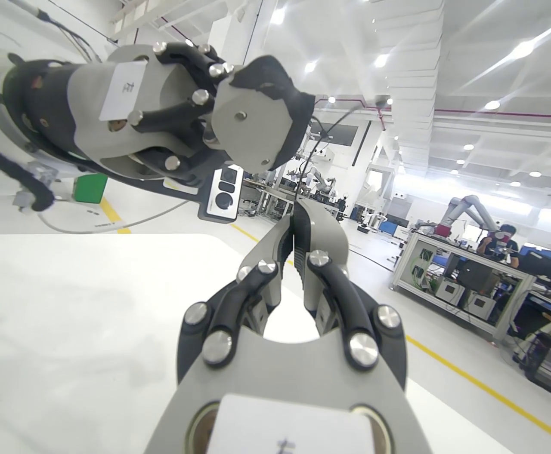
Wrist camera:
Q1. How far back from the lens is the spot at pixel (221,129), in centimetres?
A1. 9 cm

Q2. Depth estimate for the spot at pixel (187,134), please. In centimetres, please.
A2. 10 cm

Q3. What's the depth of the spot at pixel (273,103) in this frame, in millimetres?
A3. 90 mm

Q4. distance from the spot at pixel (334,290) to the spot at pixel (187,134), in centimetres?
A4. 10 cm

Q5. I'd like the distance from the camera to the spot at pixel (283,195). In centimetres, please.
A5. 418 cm

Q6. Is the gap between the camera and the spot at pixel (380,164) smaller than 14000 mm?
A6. yes

